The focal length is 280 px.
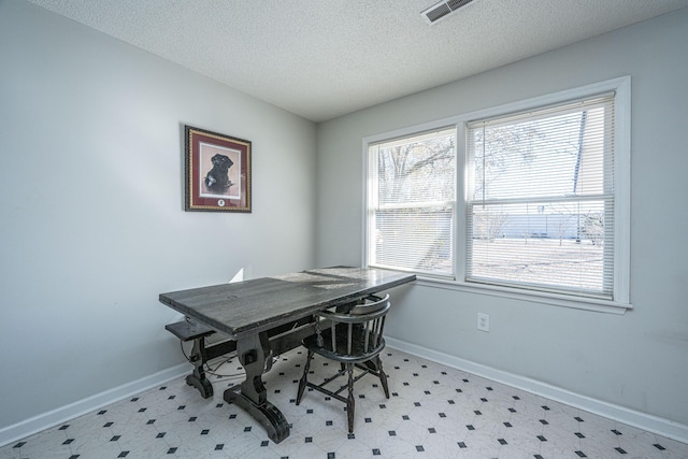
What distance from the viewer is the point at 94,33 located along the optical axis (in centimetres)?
190

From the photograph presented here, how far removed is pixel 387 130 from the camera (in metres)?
2.98

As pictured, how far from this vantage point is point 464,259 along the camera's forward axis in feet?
8.21

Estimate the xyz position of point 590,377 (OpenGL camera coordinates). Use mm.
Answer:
(1692, -1017, -1935)

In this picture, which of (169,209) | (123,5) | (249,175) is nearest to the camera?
(123,5)

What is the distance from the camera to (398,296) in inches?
115

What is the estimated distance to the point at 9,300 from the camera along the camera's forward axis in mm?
1631

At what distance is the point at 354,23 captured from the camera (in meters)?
1.82

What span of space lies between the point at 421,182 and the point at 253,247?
1.83 metres

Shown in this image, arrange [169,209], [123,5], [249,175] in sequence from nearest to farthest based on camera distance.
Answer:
[123,5], [169,209], [249,175]

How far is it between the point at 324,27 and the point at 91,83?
1.60 m

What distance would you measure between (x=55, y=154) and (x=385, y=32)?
2.26m

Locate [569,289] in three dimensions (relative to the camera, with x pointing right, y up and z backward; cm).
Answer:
(163, -44, -204)

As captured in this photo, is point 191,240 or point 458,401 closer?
point 458,401

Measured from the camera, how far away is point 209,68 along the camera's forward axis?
2.35 m

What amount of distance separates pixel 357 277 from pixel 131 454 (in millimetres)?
1801

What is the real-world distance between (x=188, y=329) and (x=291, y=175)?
1921 millimetres

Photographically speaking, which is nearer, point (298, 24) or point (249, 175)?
point (298, 24)

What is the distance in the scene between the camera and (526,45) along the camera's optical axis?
6.66 feet

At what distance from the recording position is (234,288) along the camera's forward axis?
2.09 metres

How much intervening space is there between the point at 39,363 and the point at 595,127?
3.94m

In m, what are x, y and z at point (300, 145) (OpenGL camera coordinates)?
(-0.53, 1.01, -3.41)

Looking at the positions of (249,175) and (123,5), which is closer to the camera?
(123,5)
